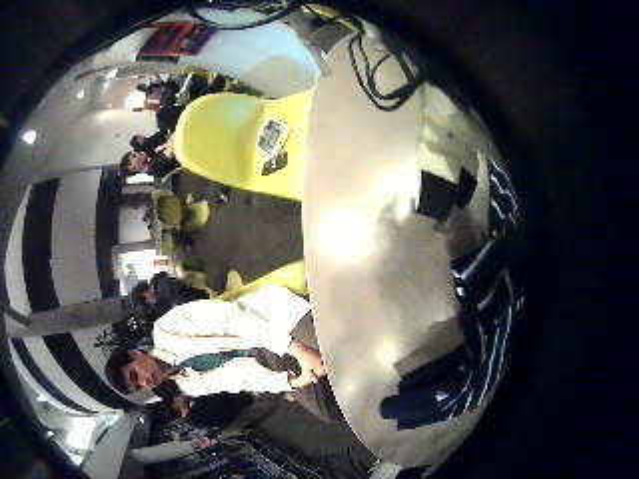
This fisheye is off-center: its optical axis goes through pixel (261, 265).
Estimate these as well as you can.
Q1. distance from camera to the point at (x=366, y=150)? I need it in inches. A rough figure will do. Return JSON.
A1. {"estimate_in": 4}

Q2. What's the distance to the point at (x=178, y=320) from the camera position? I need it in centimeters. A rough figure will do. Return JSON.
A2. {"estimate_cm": 55}

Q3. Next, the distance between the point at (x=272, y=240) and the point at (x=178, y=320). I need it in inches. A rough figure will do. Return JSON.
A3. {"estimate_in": 42}

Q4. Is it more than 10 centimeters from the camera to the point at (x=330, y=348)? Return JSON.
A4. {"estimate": true}

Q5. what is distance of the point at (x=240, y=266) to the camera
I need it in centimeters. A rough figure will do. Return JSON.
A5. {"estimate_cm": 186}

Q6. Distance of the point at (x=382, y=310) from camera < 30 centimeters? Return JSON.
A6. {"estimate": true}

